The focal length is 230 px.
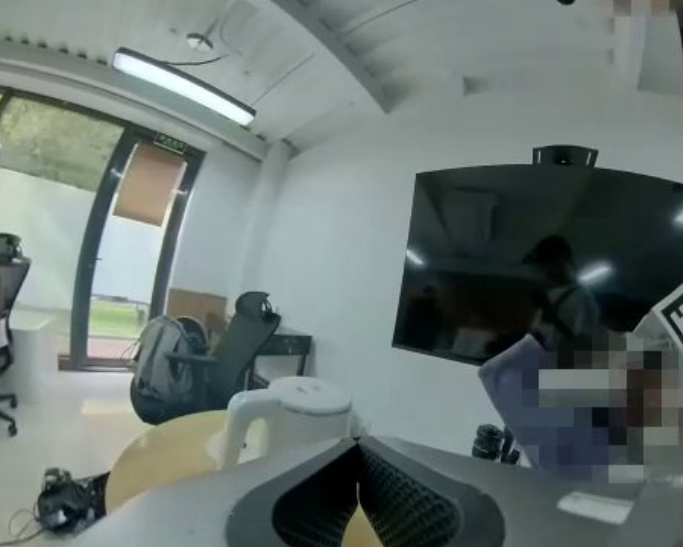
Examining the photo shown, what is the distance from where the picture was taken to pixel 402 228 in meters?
1.37

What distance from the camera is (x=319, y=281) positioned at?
173.1cm

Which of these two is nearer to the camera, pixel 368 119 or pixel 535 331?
pixel 535 331

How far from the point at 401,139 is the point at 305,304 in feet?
4.67

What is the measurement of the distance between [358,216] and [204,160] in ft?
6.39

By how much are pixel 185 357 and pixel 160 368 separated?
0.21 m

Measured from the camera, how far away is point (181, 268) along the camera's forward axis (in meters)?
2.10

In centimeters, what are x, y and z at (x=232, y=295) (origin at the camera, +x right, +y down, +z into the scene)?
(-113.0, 20.4, 226.5)

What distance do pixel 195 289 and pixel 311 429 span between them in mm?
2433

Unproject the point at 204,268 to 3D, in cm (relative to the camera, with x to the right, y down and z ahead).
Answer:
(-144.7, -9.3, 225.2)

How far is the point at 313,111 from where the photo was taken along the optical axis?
6.669 ft

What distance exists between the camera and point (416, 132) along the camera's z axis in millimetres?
1478

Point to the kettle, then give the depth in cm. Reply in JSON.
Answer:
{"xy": [293, 414], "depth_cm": 25.8}

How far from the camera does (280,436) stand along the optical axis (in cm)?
25.6

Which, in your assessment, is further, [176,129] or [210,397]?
[176,129]

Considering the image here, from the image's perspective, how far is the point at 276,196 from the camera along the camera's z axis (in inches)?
98.08

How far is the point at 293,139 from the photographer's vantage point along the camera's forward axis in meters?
2.46

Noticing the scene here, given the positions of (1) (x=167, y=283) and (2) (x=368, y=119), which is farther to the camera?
(1) (x=167, y=283)
